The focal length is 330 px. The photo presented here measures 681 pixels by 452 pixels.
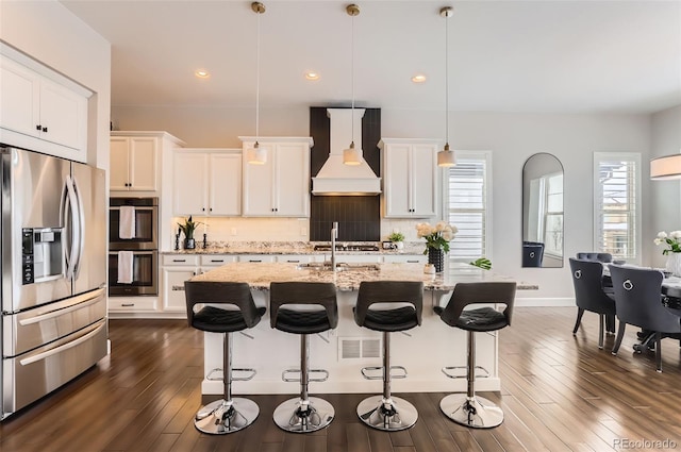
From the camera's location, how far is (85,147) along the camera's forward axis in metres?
3.04

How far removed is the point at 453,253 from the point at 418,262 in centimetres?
103

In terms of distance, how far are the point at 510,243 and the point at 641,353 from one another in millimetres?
2283

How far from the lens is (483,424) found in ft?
7.04

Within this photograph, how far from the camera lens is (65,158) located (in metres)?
2.82

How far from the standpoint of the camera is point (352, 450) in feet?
6.28

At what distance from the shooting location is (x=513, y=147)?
5363 millimetres

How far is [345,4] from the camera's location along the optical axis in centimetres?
270

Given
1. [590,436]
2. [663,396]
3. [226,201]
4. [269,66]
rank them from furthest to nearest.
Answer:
[226,201]
[269,66]
[663,396]
[590,436]

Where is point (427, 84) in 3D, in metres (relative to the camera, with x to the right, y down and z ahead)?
(1.13, -1.84, 4.30)

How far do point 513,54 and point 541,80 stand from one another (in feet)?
3.05

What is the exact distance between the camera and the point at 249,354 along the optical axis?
8.38 feet

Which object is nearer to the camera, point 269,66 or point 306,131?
point 269,66

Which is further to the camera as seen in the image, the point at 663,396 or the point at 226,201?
the point at 226,201

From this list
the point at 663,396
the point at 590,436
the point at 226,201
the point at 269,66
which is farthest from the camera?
the point at 226,201

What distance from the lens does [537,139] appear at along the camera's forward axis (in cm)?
538

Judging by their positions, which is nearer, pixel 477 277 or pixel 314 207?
pixel 477 277

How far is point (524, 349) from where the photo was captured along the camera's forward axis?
349 cm

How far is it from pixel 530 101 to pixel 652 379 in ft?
12.3

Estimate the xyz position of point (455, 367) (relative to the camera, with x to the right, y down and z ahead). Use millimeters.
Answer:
(828, 1015, 2377)

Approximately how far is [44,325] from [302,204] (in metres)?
3.11

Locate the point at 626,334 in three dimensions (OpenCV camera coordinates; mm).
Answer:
(3347, 1271, 3881)

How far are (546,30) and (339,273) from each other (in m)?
2.94
